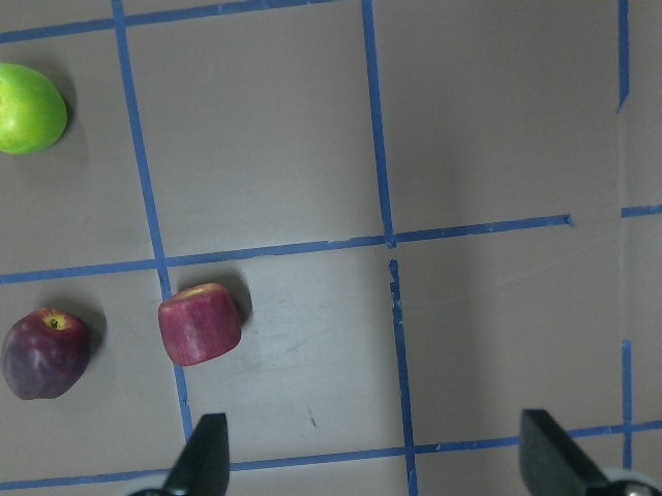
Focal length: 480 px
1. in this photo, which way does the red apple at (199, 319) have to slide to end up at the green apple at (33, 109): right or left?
left
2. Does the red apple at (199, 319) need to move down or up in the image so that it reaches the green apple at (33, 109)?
up
